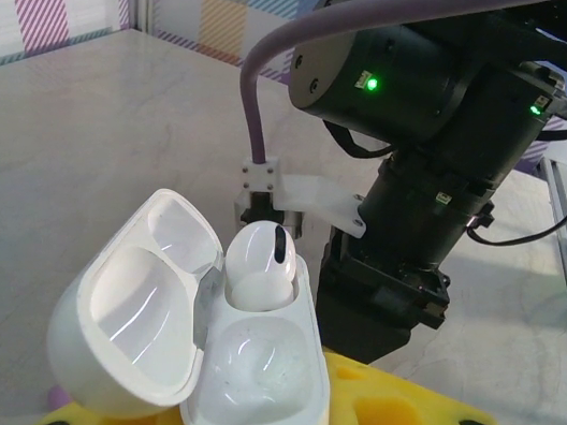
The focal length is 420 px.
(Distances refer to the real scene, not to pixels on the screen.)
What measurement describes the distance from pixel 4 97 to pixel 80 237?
0.261 m

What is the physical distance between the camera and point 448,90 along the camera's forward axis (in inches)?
7.08

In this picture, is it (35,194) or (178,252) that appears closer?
(178,252)

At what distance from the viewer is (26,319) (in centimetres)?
26.6

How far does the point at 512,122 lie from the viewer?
0.641 feet

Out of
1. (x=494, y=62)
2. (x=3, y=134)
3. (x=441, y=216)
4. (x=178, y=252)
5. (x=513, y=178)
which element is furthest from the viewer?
(x=513, y=178)

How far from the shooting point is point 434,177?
0.699 feet

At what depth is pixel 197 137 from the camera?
0.490 metres

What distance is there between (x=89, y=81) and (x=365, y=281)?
19.32 inches

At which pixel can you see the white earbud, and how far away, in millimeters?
(262,265), 81 millimeters

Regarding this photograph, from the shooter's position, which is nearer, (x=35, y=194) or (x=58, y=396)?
(x=58, y=396)

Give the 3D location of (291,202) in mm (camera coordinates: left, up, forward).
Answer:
(-4, 6, 235)

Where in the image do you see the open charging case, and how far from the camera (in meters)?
[244, 384], 0.059 meters

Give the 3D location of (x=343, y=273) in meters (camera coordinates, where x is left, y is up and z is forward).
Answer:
(-0.031, -0.031, 0.220)

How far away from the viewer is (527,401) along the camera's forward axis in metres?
0.308

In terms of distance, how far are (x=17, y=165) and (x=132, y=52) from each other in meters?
0.341

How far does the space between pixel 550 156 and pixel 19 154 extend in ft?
2.353

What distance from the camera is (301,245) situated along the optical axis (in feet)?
1.264

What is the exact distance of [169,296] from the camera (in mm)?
66
